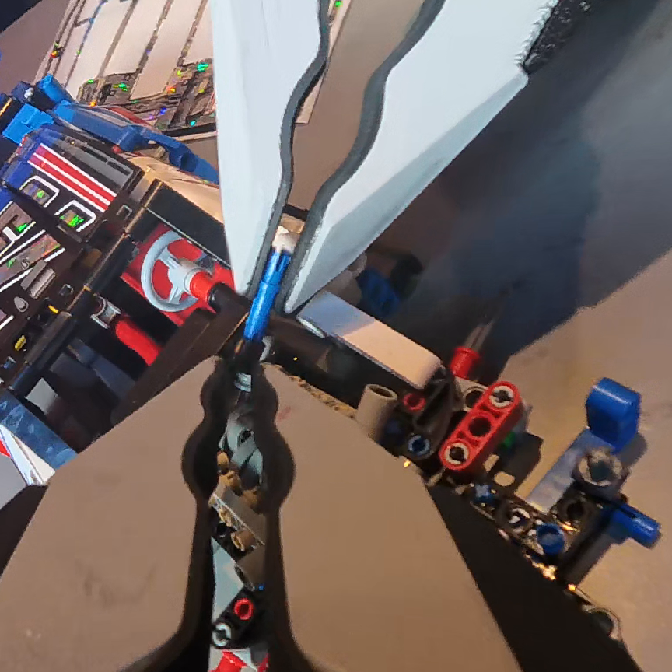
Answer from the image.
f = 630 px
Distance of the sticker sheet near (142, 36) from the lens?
336 millimeters.
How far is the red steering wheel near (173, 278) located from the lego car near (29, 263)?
40 millimeters.
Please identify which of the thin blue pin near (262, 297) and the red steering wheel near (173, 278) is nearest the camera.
The thin blue pin.
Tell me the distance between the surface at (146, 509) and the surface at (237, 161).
77 millimeters.
